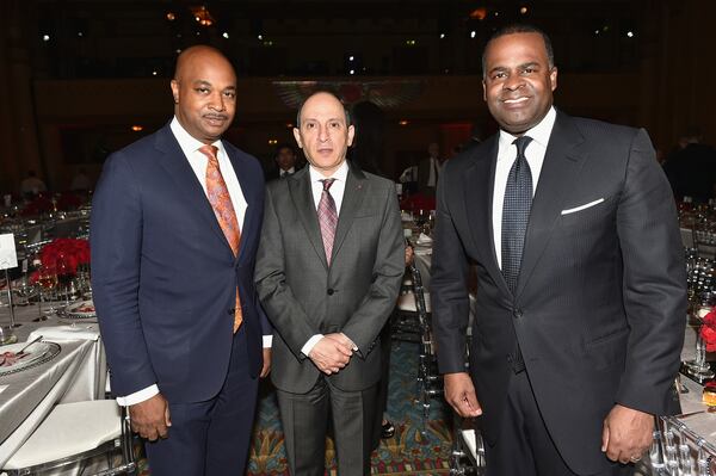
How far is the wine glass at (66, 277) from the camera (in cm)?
343.6
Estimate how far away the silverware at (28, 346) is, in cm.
254.9
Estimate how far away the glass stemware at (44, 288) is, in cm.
334.4
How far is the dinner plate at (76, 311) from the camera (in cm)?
319.0
